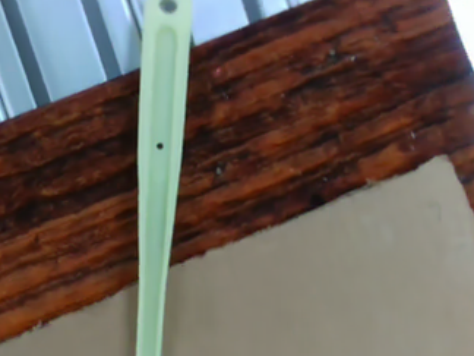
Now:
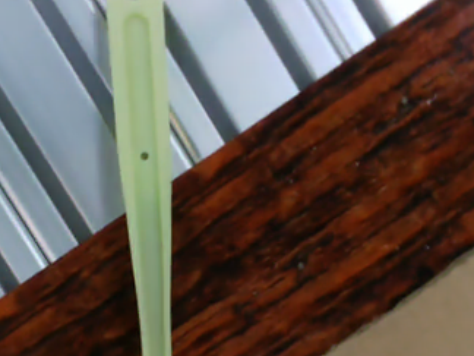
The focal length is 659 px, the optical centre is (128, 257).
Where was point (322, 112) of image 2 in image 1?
[263, 45]
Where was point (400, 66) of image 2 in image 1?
[334, 23]
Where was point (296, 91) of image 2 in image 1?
[246, 22]
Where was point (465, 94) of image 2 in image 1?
[383, 59]
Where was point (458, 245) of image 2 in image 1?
[350, 183]
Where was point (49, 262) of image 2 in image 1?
[7, 117]
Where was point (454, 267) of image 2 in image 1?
[343, 199]
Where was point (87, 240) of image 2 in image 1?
[44, 106]
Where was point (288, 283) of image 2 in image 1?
[205, 183]
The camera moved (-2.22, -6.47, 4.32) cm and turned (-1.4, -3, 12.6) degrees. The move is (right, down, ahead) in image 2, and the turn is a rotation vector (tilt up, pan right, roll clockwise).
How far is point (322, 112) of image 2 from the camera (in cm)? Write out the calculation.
Same point in image 1: (263, 45)
Lens distortion: small
Corrected for the turn = (263, 45) rotated by (1.4, 3, -12.6) degrees = (248, -4)
Shift in y = -4 - 112 = -116 px
Pixels from centre = -4 - 257 = -261 px
Depth = (focal length * move down - pixels from centre * move ahead) / shift = (659 * (-6.47) - (-261) * 4.32) / (-116) = (-4263.73 - (-1127.52)) / (-116) = -3136.21 / (-116) = 27.0 cm
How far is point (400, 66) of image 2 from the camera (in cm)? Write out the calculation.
Same point in image 1: (334, 23)
Lens distortion: small
Corrected for the turn = (334, 23) rotated by (1.4, 3, -12.6) degrees = (315, -43)
Shift in y = -43 - 66 = -109 px
Pixels from centre = -43 - 257 = -300 px
Depth = (focal length * move down - pixels from centre * move ahead) / shift = (659 * (-6.47) - (-300) * 4.32) / (-109) = (-4263.73 - (-1296)) / (-109) = -2967.73 / (-109) = 27.2 cm
